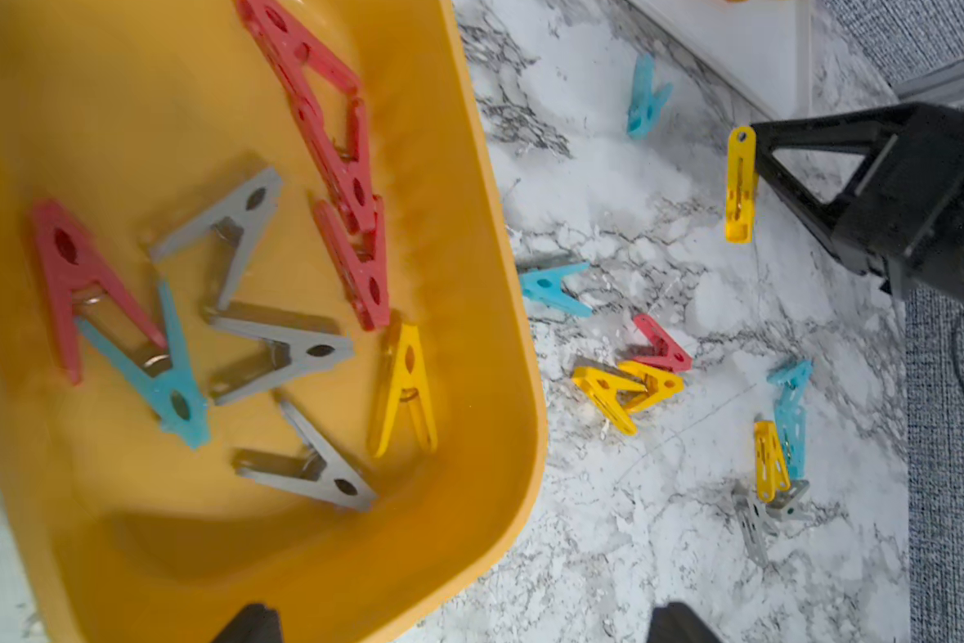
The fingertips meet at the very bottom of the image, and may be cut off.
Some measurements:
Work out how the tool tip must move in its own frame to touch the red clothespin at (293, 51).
In the end effector's own frame, reaching the red clothespin at (293, 51) takes a move of 0.065 meters to the left, 0.078 meters up and 0.184 meters forward.
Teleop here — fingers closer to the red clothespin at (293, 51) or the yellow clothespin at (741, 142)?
The red clothespin is closer.
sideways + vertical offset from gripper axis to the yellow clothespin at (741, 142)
Shift 0.154 meters to the right and 0.034 meters up.
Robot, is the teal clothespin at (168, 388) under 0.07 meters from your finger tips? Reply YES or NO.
NO
